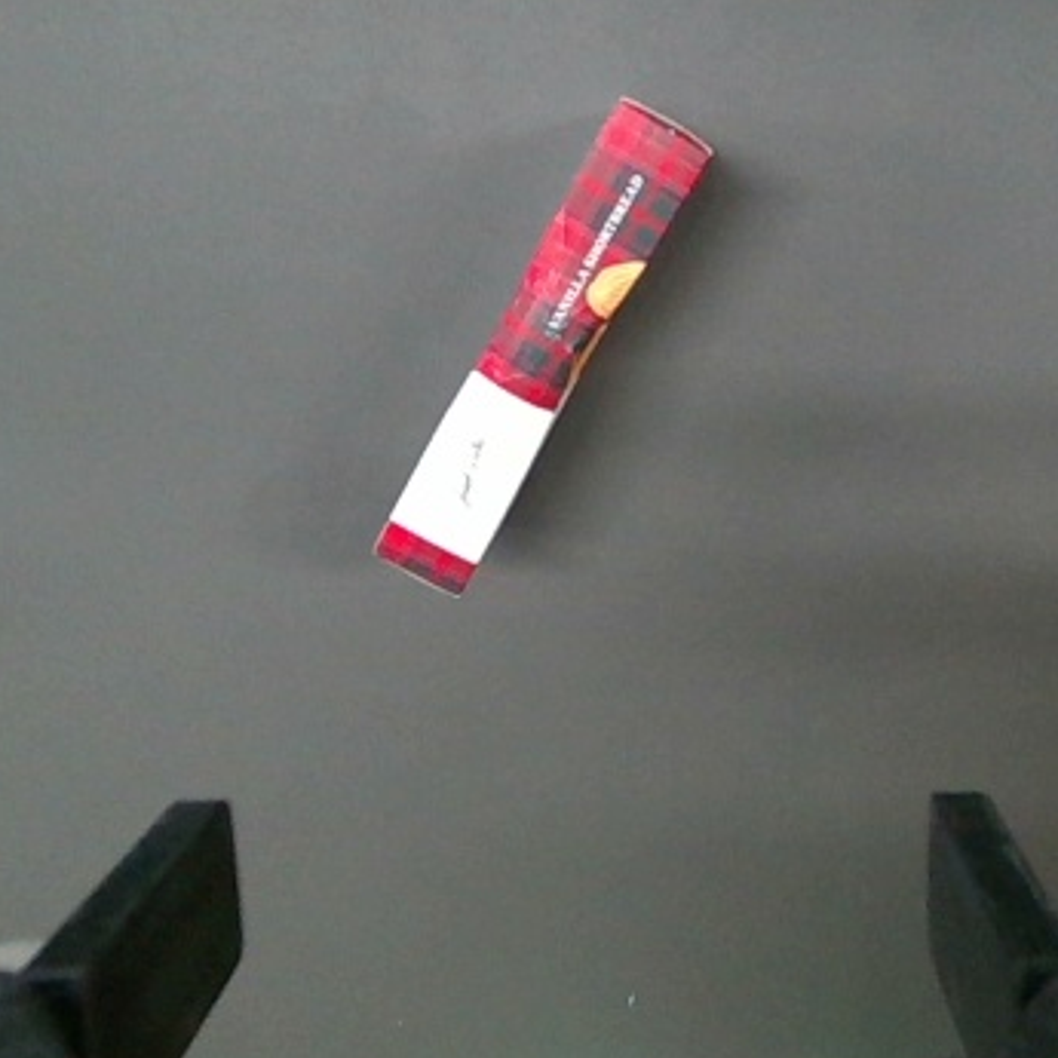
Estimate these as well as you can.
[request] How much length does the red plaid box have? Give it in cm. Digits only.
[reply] 21.7
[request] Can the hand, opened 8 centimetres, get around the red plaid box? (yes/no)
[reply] Yes
